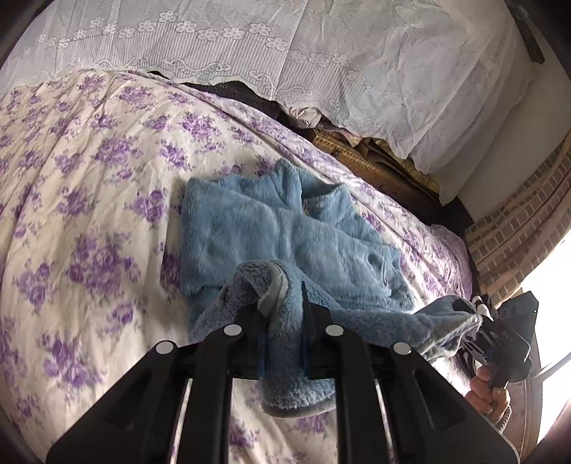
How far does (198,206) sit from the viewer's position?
9.12 inches

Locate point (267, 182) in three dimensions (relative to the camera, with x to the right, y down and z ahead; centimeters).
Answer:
(-1.9, -7.3, 31.1)

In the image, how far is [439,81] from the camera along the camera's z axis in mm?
389

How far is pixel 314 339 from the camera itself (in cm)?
7.6

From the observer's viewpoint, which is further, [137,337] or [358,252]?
[358,252]

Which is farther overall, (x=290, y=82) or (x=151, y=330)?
(x=290, y=82)

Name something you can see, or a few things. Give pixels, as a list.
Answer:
- floral bed (89, 199)

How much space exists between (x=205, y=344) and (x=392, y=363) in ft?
0.221

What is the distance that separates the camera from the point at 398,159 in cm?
63.1

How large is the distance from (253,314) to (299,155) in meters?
0.370

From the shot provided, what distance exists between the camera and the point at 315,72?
0.439 metres

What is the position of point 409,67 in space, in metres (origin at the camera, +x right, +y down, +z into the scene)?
(0.346, -0.445, 0.383)

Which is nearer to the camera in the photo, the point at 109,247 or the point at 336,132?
the point at 109,247

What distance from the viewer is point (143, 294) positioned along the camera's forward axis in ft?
0.530

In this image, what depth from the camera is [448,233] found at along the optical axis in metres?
0.647

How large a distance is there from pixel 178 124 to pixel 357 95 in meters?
0.447

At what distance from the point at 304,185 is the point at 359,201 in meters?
0.142

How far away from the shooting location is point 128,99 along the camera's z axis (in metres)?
0.269
